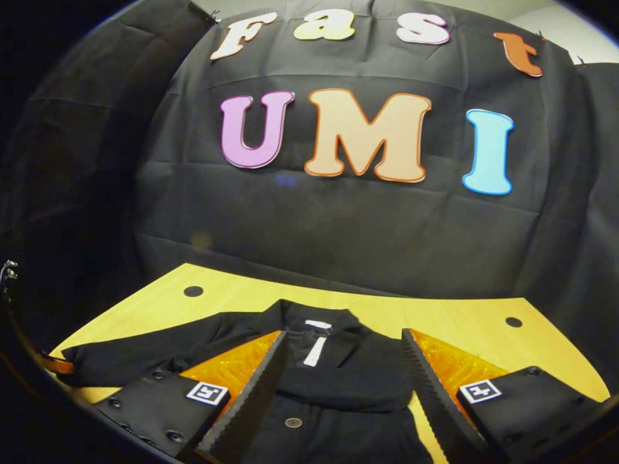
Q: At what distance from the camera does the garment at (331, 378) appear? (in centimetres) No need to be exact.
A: 31 centimetres
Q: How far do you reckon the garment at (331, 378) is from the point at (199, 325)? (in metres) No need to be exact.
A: 0.28 metres
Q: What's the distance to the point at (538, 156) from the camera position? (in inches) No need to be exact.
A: 19 inches
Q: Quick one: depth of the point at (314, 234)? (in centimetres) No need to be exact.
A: 78 centimetres
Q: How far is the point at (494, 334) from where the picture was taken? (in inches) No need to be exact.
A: 15 inches
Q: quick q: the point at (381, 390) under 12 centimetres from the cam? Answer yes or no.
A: No
